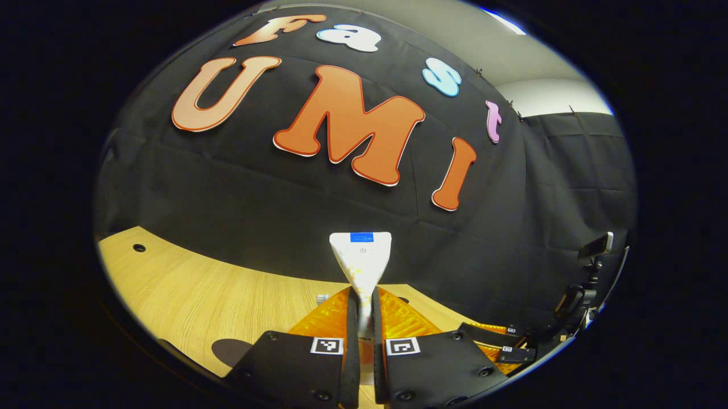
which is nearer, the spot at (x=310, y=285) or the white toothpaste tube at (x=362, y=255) The white toothpaste tube at (x=362, y=255).
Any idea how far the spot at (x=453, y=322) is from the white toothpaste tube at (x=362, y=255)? About 51.8 cm.
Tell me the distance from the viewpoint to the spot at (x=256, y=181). About 38.5 cm.
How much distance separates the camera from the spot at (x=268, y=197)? About 40.9 cm.
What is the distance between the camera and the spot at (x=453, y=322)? About 39.6 cm.
